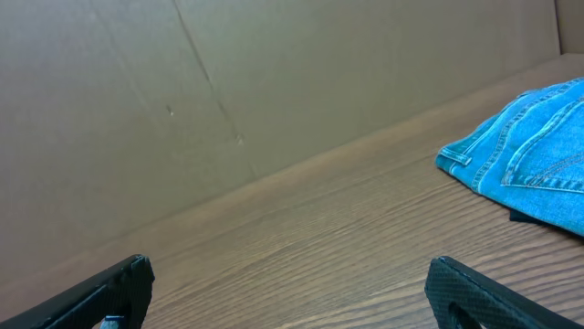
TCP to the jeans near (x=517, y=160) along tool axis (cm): 22.4
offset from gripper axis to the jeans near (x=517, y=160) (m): right 0.249 and down 0.059
